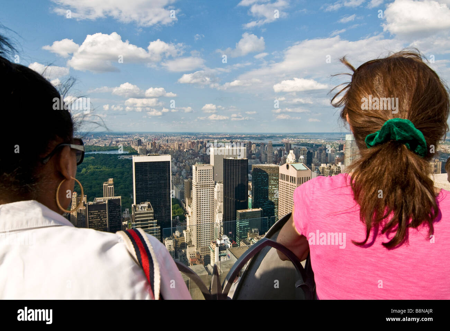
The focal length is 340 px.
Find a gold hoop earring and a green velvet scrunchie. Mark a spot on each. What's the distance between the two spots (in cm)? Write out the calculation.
Gold hoop earring: at (58, 193), depth ≈ 60.9 cm
Green velvet scrunchie: at (399, 135), depth ≈ 65.7 cm
Offset across the image ≈ 63.7 cm
Depth offset = 65.7 - 60.9 = 4.8 cm
Total distance = √(offset across the image² + depth offset²) = √(63.7² + 4.8²) = 63.9 cm
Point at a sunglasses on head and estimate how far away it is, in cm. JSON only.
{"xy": [73, 146], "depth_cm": 64.4}
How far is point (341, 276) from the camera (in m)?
0.721
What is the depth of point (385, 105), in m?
0.707
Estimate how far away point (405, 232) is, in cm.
66.6
